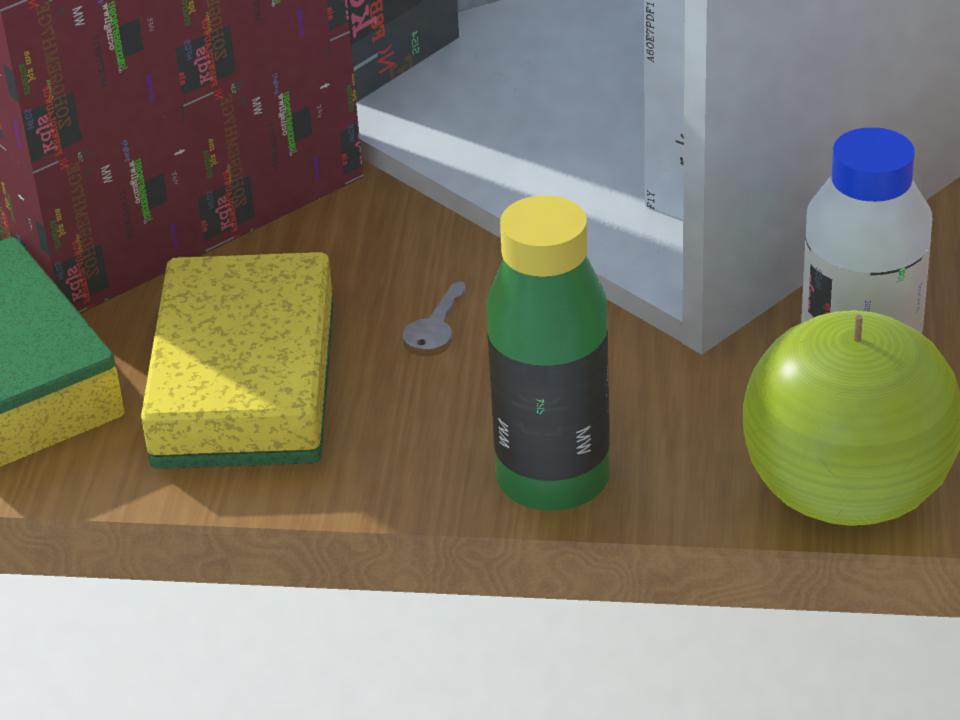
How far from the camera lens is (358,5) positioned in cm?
106.0

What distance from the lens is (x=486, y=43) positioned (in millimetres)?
1121

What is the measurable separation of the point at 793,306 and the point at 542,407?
164 millimetres

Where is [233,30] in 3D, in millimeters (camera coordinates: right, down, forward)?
(-100, -134, 970)

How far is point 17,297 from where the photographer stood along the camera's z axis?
950mm

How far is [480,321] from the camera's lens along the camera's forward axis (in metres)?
0.975

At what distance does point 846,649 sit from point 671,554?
1.098 meters

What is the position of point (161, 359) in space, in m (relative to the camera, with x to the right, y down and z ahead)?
(-0.123, 0.000, 0.922)

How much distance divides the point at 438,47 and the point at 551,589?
329mm

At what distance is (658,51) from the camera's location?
960mm

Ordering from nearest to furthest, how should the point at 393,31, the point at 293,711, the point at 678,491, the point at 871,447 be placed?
the point at 871,447 < the point at 678,491 < the point at 393,31 < the point at 293,711

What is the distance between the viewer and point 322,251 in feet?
3.338

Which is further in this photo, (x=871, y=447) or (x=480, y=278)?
(x=480, y=278)

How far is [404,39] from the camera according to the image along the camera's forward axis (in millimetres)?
1094

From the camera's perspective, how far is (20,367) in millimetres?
916

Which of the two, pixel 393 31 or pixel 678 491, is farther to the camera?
pixel 393 31

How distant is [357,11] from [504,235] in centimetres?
26.9
